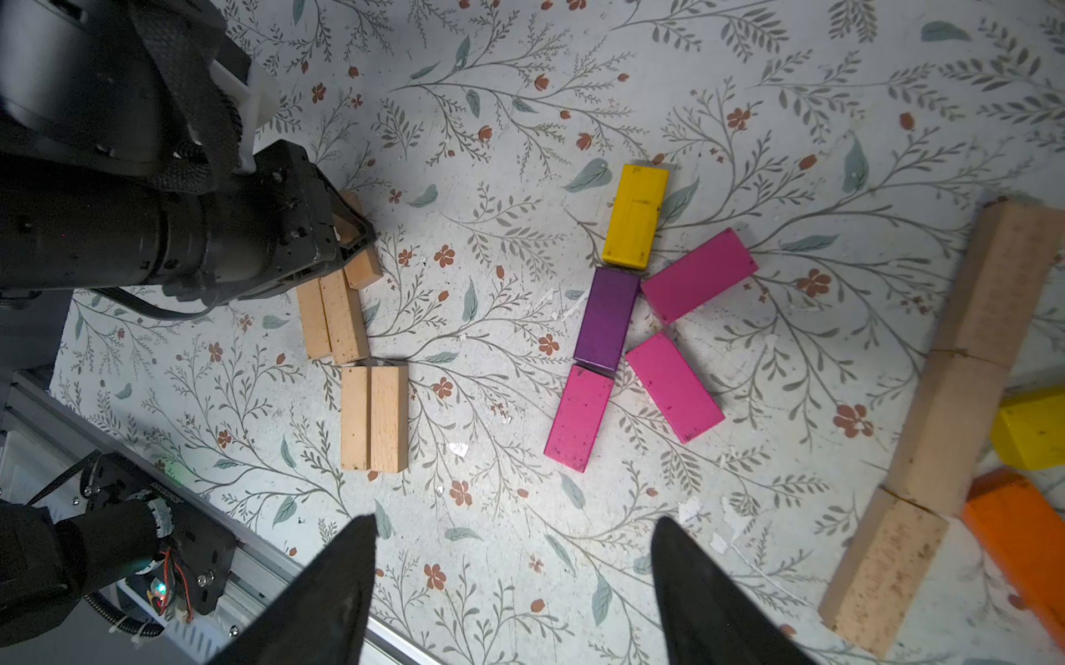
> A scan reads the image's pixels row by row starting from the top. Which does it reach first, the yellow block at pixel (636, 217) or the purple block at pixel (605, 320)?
the yellow block
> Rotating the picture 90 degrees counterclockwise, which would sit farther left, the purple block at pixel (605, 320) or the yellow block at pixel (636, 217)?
the yellow block
